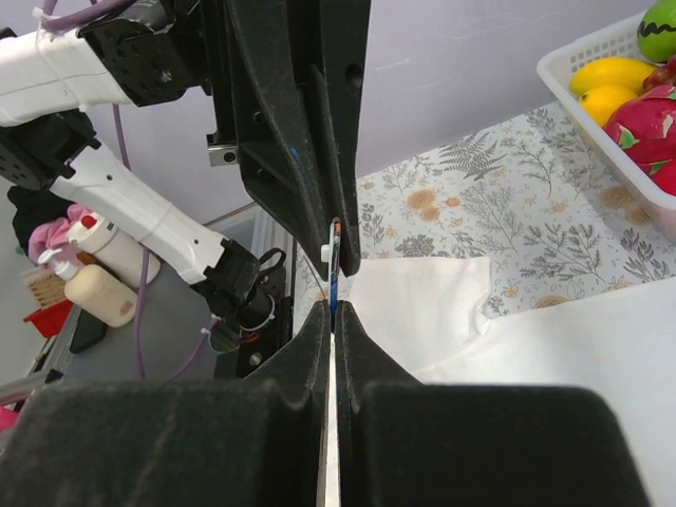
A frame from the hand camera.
**Question:** Distance from camera: which is greater, pixel (64,317) or pixel (219,79)? Return JSON.
**Answer:** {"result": "pixel (64,317)"}

**Question:** Of pixel (316,378) and pixel (22,123), which one is farther from the camera? Return JSON.
**Answer:** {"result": "pixel (22,123)"}

**Question:** At what distance from the camera does pixel (246,489) appear, in centimetres? Return JSON.
**Answer:** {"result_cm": 3.1}

**Question:** depth of pixel (8,151)
(in centimetres) Return JSON.
**Answer:** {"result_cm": 38.9}

**Question:** What's the length of the vector from pixel (8,151) to pixel (517,349), in centimetres? Return JSON.
**Answer:** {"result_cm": 54.5}

**Question:** What is the depth value of pixel (517,349), in centimetres? Return JSON.
**Answer:** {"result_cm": 44.3}

**Question:** How far would I have to move to get from pixel (246,489) to pixel (316,378) in a straight line, in centimetres? Return JSON.
**Answer:** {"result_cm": 5.0}

